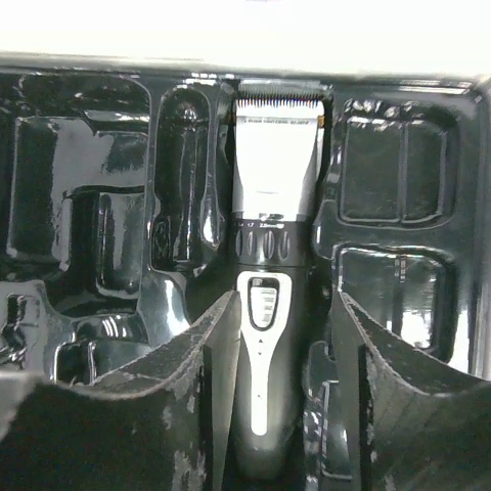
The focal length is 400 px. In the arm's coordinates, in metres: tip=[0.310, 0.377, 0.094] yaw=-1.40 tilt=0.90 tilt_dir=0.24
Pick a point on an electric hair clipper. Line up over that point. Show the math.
Electric hair clipper: pixel (278, 135)
Where the gripper would land: (291, 296)
Error right in the image ≈ -0.007 m
Error up in the image ≈ 0.073 m
Image right, in the arm's axes = (cos(yaw), sin(yaw)) = (cos(-1.40), sin(-1.40)) = (0.170, -0.985)
Image up, in the arm's axes = (-sin(yaw), cos(yaw)) = (0.985, 0.170)
Move = error right × image right + error up × image up = -0.007 × (0.170, -0.985) + 0.073 × (0.985, 0.170) = (0.071, 0.019) m
New position = tip + move = (0.310, 0.377) + (0.071, 0.019) = (0.381, 0.396) m
Length of the move = √(0.071² + 0.019²) = 0.073 m
Already lined up (within 0.02 m)? 0.073 ≥ 0.02, so no
